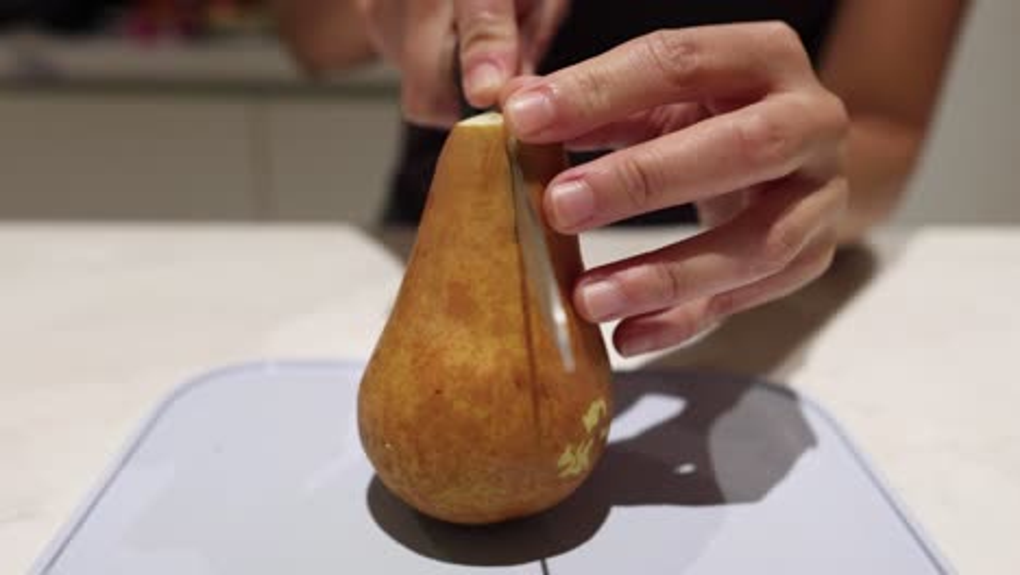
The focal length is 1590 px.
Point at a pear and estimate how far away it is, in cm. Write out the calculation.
Position in the image: (484, 353)
Endpoints: (476, 523), (484, 114)
Size in pixels = √((484 − 476)² + (523 − 114)²) = 409 px
Physical size ≈ 11.2 cm
Depth = focal length × physical size ÷ size in pixels = 1590 × 11.2 ÷ 409 = 43.5 cm
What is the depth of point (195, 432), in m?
0.50
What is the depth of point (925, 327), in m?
0.60
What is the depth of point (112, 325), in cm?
59.8
